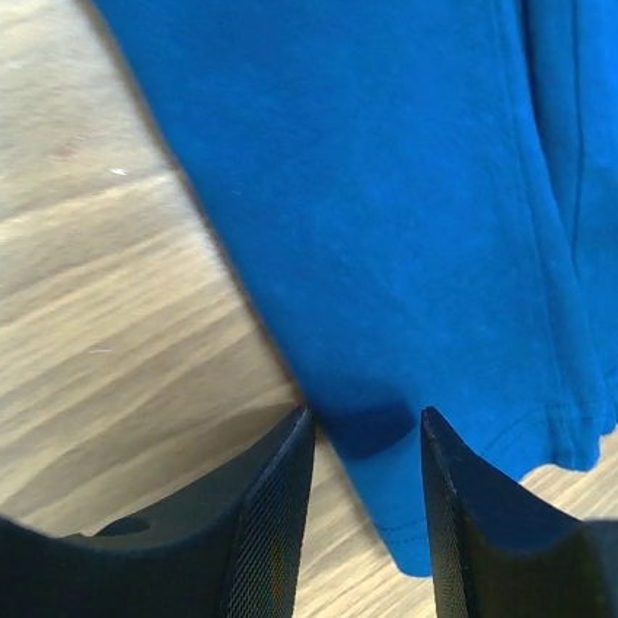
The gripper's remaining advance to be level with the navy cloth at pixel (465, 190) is 1.8 in.
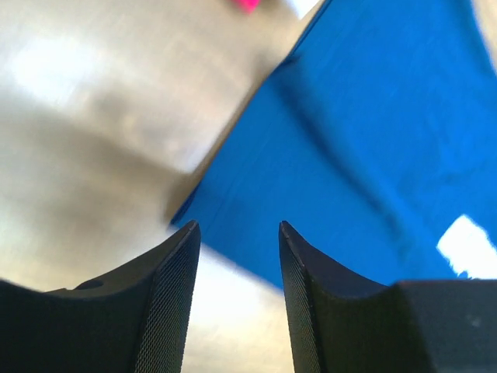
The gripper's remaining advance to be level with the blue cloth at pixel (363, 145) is 4.1 in.
